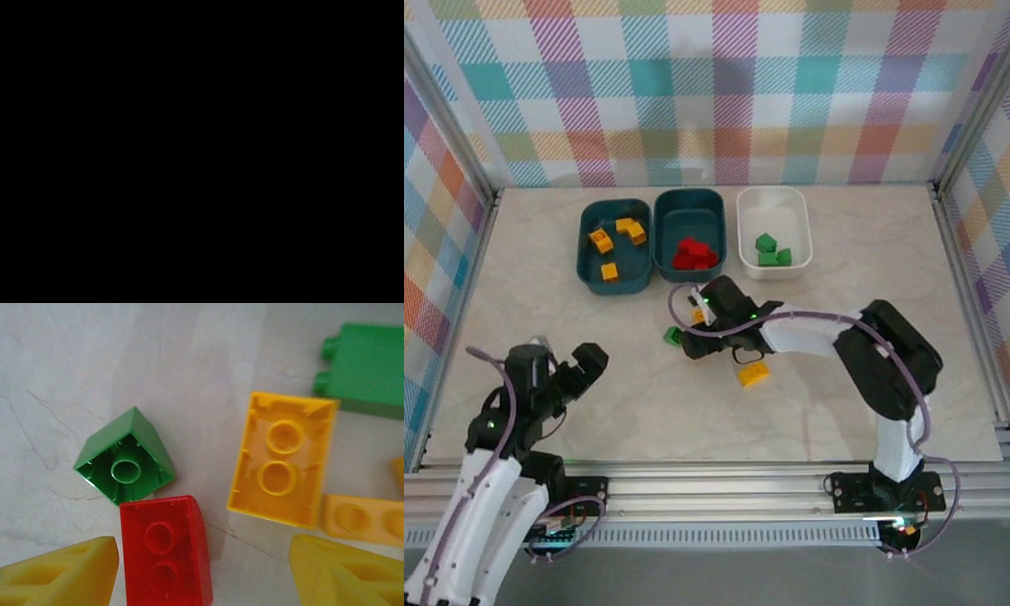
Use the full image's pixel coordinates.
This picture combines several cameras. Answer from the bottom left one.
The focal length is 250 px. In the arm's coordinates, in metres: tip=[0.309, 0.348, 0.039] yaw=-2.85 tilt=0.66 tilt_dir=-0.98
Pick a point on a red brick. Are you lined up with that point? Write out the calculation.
Red brick: pixel (165, 550)
Spot straight below the gripper: (209, 543)
Offset right in the picture ≈ -0.015 m
Offset up in the picture ≈ -0.003 m
Picture right, in the arm's axes = (cos(yaw), sin(yaw)) = (cos(-2.85), sin(-2.85)) = (-0.958, -0.287)
Picture up, in the arm's axes = (-sin(yaw), cos(yaw)) = (0.287, -0.958)
Move = offset right × picture right + offset up × picture up = -0.015 × (-0.958, -0.287) + (-0.003) × (0.287, -0.958) = (0.014, 0.007) m
New position = tip + move = (0.309, 0.348) + (0.014, 0.007) = (0.323, 0.355) m
Length of the move = √(0.014² + 0.007²) = 0.016 m
Lined up (within 0.02 m)? 0.016 < 0.02, so yes
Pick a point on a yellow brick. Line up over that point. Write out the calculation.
Yellow brick: pixel (284, 467)
Spot straight below the gripper: (209, 543)
Offset right in the picture ≈ 0.032 m
Offset up in the picture ≈ 0.029 m
Picture right, in the arm's axes = (cos(yaw), sin(yaw)) = (cos(-2.85), sin(-2.85)) = (-0.958, -0.287)
Picture up, in the arm's axes = (-sin(yaw), cos(yaw)) = (0.287, -0.958)
Move = offset right × picture right + offset up × picture up = 0.032 × (-0.958, -0.287) + 0.029 × (0.287, -0.958) = (-0.022, -0.037) m
New position = tip + move = (0.309, 0.348) + (-0.022, -0.037) = (0.287, 0.311) m
Length of the move = √((-0.022)² + (-0.037)²) = 0.043 m
Lined up before the move (within 0.02 m)? 0.043 ≥ 0.02, so no
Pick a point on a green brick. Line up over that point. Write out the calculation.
Green brick: pixel (127, 458)
Spot straight below the gripper: (209, 543)
Offset right in the picture ≈ -0.033 m
Offset up in the picture ≈ 0.036 m
Picture right, in the arm's axes = (cos(yaw), sin(yaw)) = (cos(-2.85), sin(-2.85)) = (-0.958, -0.287)
Picture up, in the arm's axes = (-sin(yaw), cos(yaw)) = (0.287, -0.958)
Move = offset right × picture right + offset up × picture up = -0.033 × (-0.958, -0.287) + 0.036 × (0.287, -0.958) = (0.042, -0.025) m
New position = tip + move = (0.309, 0.348) + (0.042, -0.025) = (0.351, 0.323) m
Length of the move = √(0.042² + (-0.025)²) = 0.049 m
Lined up before the move (within 0.02 m)? 0.049 ≥ 0.02, so no
